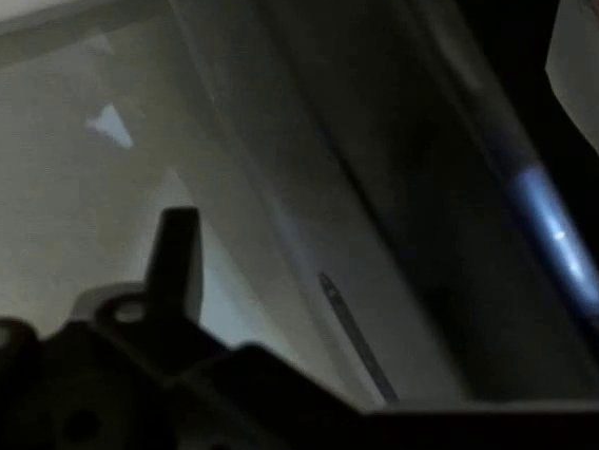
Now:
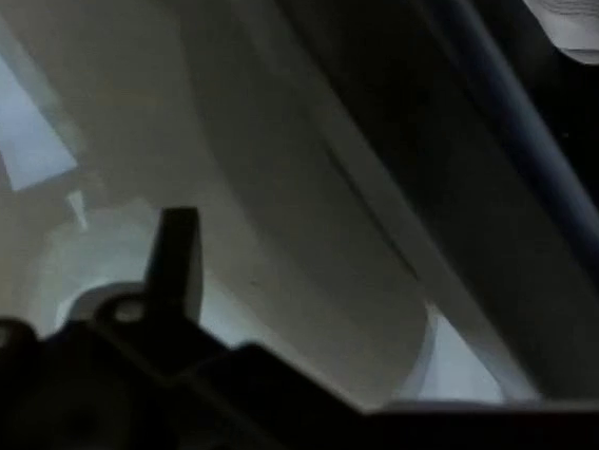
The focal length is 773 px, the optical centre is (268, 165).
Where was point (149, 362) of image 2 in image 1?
on the gripper
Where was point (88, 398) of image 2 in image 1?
on the gripper
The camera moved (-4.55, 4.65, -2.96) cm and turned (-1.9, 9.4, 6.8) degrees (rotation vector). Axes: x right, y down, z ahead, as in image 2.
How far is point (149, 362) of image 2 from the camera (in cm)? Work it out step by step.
In image 1: it moves with the camera, so can't triangulate
Depth by eye ≈ 10.3 cm
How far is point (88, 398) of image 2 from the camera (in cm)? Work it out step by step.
In image 1: it moves with the camera, so can't triangulate
Depth by eye ≈ 11.2 cm
